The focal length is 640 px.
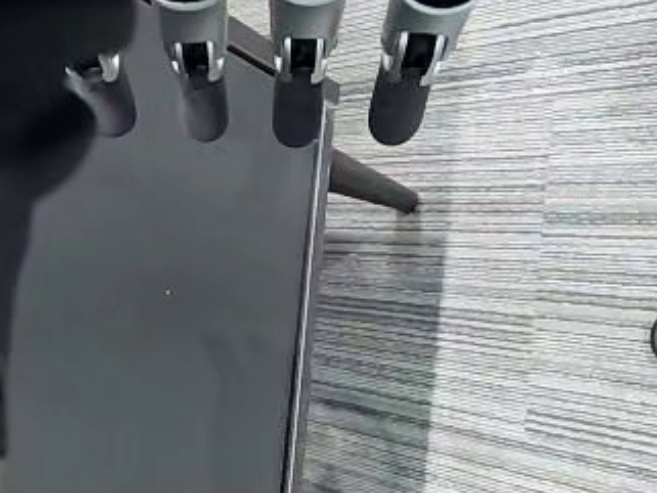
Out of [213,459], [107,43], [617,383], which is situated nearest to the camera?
[107,43]

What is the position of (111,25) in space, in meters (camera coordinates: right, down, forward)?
(-0.024, -0.025, 0.072)

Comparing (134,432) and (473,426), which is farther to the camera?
(473,426)

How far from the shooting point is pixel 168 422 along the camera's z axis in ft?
1.11

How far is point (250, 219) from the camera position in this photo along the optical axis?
0.40m

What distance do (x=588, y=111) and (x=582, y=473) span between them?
31.8cm

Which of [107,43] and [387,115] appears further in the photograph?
[387,115]

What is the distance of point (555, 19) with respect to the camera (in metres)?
0.65

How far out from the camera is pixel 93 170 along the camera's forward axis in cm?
29.1

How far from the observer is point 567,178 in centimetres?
62.4

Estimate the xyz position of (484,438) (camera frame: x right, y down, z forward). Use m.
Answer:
(0.144, 0.182, 0.630)

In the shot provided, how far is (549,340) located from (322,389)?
243mm

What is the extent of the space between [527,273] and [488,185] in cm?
9.3

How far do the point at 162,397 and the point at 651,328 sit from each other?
1.411ft

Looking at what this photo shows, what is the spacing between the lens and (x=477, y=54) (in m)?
0.68

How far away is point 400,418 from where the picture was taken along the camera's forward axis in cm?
67.4

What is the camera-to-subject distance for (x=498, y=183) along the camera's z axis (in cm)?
65.5

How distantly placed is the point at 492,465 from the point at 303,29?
0.56 meters

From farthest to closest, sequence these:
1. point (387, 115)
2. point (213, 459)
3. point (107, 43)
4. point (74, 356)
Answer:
point (213, 459) > point (74, 356) > point (387, 115) > point (107, 43)

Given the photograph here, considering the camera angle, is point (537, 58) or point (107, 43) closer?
point (107, 43)

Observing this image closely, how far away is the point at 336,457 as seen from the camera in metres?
0.70

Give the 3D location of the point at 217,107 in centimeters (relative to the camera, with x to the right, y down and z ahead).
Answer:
(-2.9, -3.6, 17.0)

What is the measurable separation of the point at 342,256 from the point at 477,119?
19.5 centimetres
